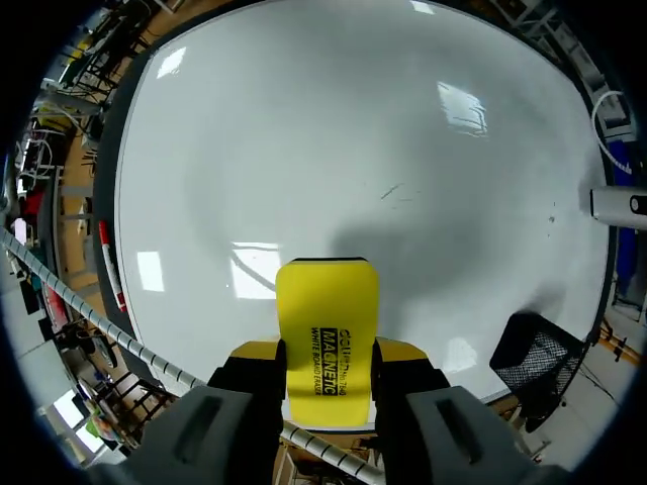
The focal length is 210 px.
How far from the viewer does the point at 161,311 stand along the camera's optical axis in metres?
0.188

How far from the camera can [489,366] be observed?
0.168 meters

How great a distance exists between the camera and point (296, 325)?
0.302ft

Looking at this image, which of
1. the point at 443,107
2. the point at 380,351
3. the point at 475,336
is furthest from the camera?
the point at 475,336

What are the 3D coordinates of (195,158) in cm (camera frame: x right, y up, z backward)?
(-13.0, 8.7, -16.5)

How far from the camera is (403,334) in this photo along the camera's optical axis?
0.171 metres

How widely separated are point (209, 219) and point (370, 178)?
0.472 feet

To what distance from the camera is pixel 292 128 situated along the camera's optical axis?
6.17 inches

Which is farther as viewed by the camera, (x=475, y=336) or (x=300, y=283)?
(x=475, y=336)

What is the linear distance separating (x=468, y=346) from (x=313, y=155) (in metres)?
0.235

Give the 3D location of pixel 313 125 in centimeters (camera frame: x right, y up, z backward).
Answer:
(-1.3, 10.0, -15.5)

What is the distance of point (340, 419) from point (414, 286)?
0.118m

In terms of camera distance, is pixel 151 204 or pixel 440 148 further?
pixel 151 204

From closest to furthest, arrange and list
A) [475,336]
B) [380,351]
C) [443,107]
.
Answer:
[380,351] < [443,107] < [475,336]

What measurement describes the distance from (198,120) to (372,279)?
221 millimetres

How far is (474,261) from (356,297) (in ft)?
0.449

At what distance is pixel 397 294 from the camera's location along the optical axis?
167mm

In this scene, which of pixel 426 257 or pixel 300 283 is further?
pixel 426 257

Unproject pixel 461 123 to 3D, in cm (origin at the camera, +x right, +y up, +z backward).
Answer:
(12.2, 11.4, -14.4)

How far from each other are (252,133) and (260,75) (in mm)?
71

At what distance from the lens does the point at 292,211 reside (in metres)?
0.165

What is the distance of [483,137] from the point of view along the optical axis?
14.3 cm

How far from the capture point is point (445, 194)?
154 mm
